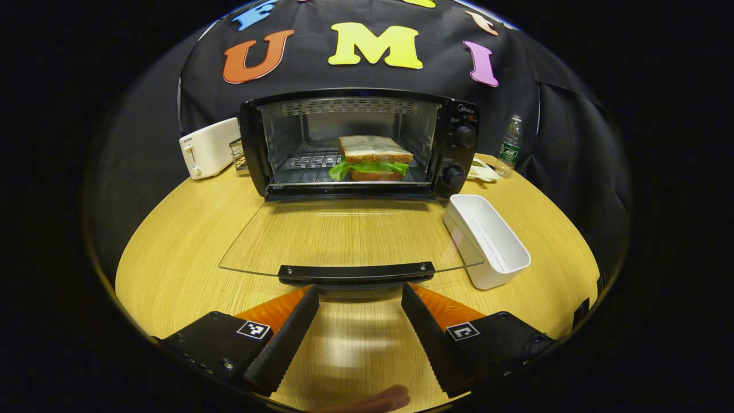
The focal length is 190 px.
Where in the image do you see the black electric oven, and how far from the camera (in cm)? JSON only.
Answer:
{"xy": [459, 154], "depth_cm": 24.1}

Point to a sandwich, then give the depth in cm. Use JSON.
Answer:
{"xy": [373, 158], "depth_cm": 25.9}

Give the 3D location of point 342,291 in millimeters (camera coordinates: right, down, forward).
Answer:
(-20, 82, 150)

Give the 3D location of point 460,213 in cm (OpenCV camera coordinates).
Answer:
(12.3, 0.3, 21.2)

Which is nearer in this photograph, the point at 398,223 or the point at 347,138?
the point at 398,223

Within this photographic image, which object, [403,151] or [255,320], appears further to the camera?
[403,151]

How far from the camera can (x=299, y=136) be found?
39.7 cm

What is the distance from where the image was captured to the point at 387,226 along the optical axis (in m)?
0.269

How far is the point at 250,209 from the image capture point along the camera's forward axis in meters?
0.289

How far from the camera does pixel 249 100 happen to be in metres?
0.166

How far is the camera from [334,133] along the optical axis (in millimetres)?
434

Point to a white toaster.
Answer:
(207, 149)

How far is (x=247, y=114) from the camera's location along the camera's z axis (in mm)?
178

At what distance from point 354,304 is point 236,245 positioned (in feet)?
0.625

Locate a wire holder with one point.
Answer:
(236, 154)

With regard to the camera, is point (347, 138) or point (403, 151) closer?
point (403, 151)

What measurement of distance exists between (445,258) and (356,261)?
114 millimetres

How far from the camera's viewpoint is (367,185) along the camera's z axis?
28.0 cm

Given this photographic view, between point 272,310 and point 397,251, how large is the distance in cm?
17.0

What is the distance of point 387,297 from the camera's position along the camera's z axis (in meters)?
0.171

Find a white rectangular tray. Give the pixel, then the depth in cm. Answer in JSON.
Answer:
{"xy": [487, 241], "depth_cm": 22.3}

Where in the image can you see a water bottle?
[508,146]

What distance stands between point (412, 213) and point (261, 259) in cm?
24.0
